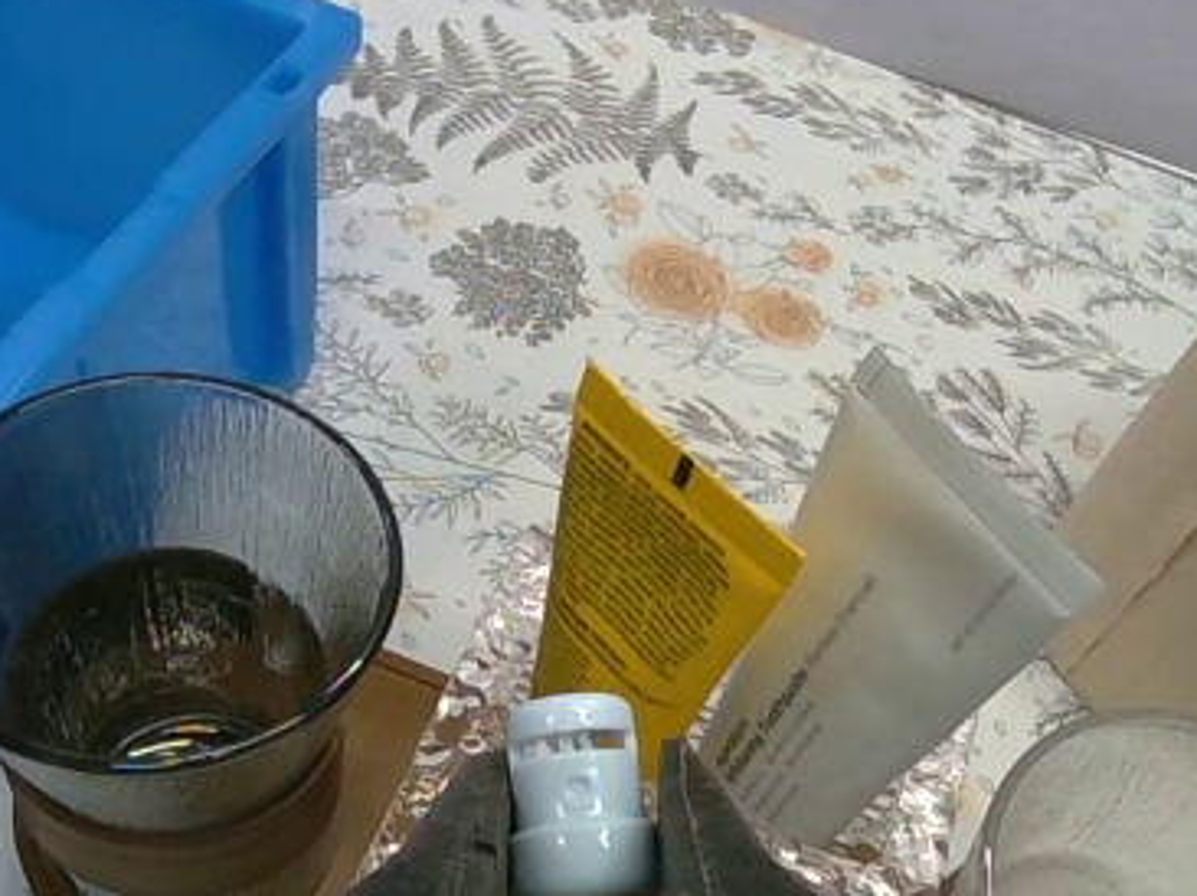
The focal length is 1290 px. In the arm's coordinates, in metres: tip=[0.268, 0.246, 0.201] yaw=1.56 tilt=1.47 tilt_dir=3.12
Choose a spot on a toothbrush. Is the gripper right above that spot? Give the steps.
Toothbrush: at (577, 766)
Spot straight below the gripper: (587, 787)
Offset right in the image ≈ -0.004 m
Offset up in the image ≈ -0.007 m
Image right, in the arm's axes = (cos(yaw), sin(yaw)) = (cos(1.56), sin(1.56)) = (0.011, 1.000)
Image up, in the arm's axes = (-sin(yaw), cos(yaw)) = (-1.000, 0.011)
Move = offset right × image right + offset up × image up = -0.004 × (0.011, 1.000) + (-0.007) × (-1.000, 0.011) = (0.007, -0.004) m
Target = tip + move = (0.268, 0.246) + (0.007, -0.004) = (0.275, 0.242) m
Length of the move = √(0.007² + (-0.004)²) = 0.008 m
Lined up (within 0.02 m)? 0.008 < 0.02, so yes
